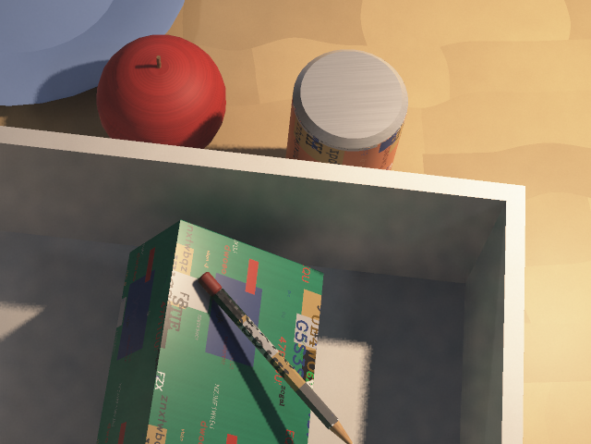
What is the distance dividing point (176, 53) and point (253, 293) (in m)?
0.168

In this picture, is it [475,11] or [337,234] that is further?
[475,11]

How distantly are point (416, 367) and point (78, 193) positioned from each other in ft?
0.755

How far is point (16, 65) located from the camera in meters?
0.785

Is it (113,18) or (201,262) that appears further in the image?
(113,18)

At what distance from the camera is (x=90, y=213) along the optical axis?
701 mm

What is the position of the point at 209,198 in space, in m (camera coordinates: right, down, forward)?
(-0.050, -0.014, 0.668)

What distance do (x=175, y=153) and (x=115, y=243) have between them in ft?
0.407

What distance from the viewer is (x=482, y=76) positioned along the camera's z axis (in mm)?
814

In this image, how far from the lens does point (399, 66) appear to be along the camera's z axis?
0.814 m

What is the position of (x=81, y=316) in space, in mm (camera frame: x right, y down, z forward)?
(-132, 58, 716)

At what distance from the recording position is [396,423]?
0.699 metres

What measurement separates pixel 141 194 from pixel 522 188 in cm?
21.6

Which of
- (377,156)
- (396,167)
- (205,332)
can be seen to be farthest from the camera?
(396,167)

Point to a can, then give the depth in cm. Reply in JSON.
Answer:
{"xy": [347, 111], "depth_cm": 65.2}

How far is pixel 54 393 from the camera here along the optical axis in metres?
0.694

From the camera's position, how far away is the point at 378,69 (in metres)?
0.665

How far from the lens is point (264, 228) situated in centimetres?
69.8
